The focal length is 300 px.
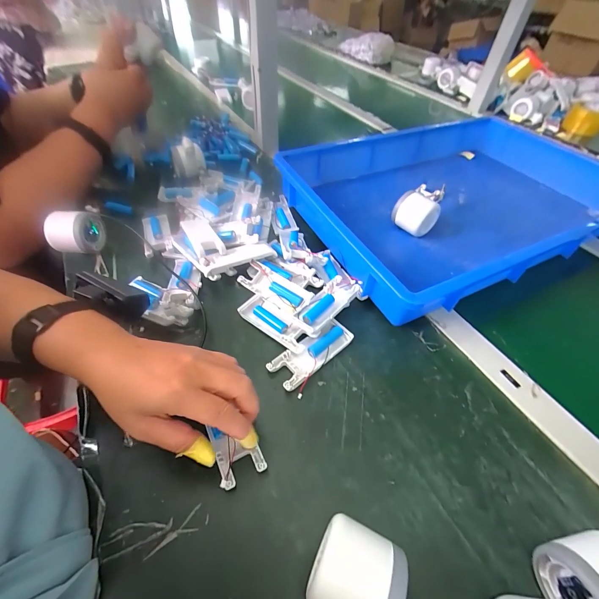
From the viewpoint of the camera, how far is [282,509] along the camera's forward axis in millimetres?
261

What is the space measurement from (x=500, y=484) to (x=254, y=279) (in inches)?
13.76

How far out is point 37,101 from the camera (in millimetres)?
654

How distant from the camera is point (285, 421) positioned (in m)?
0.309

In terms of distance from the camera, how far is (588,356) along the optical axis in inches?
18.48

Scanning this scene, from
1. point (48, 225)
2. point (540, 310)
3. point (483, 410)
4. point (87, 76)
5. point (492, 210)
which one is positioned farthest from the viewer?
point (87, 76)

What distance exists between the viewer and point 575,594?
0.208 meters

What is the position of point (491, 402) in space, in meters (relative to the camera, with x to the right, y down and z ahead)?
(0.209, 0.113, 0.326)

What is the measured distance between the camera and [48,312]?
10.12 inches

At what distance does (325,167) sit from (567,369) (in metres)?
0.527

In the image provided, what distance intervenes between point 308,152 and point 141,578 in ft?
1.850

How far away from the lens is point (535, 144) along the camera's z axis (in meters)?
0.618

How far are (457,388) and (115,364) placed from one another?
0.340 metres

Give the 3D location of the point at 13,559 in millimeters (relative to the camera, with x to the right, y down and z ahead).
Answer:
(-169, 153, 176)

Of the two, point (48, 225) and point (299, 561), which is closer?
point (299, 561)

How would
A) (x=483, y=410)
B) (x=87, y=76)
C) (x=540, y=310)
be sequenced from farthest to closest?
(x=87, y=76) → (x=540, y=310) → (x=483, y=410)

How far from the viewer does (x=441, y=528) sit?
0.836ft

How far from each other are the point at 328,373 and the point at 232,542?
17.4 cm

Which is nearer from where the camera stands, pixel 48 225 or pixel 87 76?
pixel 48 225

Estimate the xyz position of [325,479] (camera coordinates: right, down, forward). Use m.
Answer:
(0.024, 0.166, 0.274)

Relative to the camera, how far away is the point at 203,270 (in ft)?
1.335

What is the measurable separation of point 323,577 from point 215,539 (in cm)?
9.9

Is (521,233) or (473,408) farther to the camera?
(521,233)
